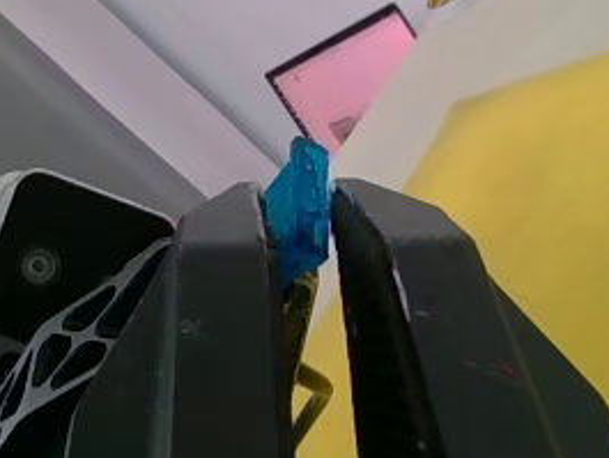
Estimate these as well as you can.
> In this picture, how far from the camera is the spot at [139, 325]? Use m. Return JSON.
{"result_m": 0.072}
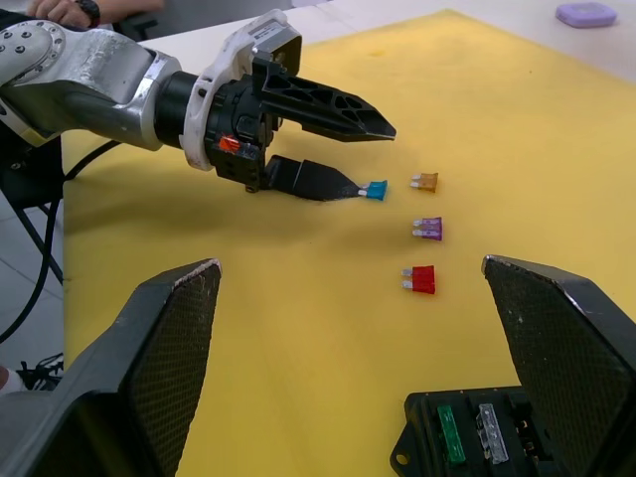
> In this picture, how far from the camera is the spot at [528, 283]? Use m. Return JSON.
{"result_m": 0.085}
